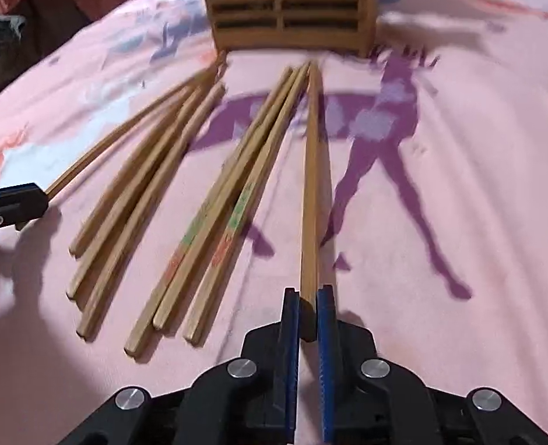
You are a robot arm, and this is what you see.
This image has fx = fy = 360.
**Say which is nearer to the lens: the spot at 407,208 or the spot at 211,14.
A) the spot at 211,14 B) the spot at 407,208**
B

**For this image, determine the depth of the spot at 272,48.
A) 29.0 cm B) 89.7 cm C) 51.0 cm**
A

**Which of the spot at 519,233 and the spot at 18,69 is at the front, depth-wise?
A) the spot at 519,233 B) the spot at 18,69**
A

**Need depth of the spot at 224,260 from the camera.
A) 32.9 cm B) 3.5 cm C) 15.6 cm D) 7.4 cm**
C

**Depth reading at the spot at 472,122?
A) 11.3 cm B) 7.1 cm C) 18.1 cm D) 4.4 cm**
C

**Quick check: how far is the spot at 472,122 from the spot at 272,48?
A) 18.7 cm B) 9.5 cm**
A

